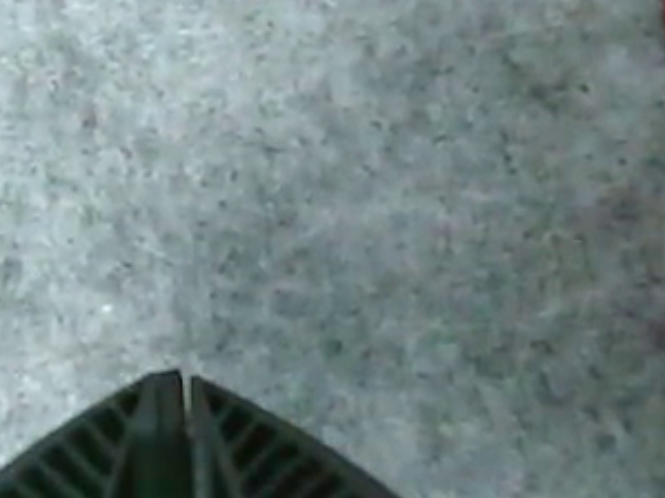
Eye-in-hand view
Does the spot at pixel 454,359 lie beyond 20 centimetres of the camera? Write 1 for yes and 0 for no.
0
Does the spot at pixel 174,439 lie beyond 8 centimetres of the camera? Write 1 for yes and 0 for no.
1
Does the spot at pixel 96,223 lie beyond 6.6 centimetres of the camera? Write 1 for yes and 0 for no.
1
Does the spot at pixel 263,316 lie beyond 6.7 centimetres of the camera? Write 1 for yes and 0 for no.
1
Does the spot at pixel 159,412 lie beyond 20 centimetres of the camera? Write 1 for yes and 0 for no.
0
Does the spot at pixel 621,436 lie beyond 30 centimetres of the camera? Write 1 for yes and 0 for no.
0
